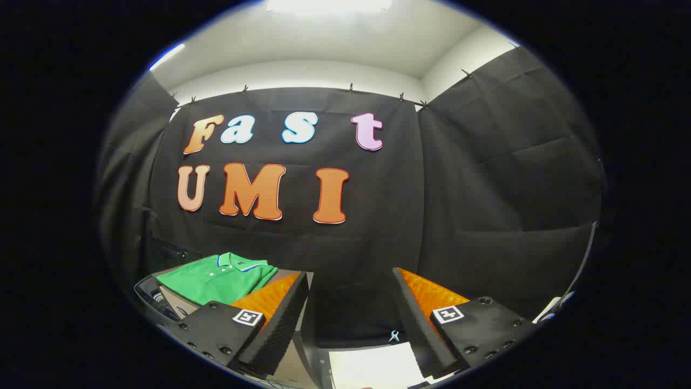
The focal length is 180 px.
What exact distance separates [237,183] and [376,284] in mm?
1169

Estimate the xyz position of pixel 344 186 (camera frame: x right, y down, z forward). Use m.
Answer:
(-0.036, -0.109, 1.082)

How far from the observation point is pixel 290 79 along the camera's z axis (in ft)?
4.258

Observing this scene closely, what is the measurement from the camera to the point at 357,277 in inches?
41.08

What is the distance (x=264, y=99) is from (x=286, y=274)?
141.0cm

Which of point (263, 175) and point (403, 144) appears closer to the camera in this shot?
point (263, 175)

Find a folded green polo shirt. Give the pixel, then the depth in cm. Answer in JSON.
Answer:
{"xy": [218, 278], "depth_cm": 33.7}

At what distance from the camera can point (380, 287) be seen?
3.500 feet

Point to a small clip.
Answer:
(394, 336)

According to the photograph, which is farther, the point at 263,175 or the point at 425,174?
the point at 425,174

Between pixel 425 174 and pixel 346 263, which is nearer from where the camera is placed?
pixel 346 263

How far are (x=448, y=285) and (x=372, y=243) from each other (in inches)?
24.62

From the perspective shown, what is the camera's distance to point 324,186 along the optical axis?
105.2 cm

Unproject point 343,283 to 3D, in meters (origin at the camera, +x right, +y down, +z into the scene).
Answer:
(-0.048, 0.598, 1.020)

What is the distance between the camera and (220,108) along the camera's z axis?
977mm

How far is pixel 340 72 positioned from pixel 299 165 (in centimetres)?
154.6

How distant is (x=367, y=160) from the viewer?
1136mm

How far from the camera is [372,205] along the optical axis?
1105 mm

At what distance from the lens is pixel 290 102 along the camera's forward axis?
3.568ft
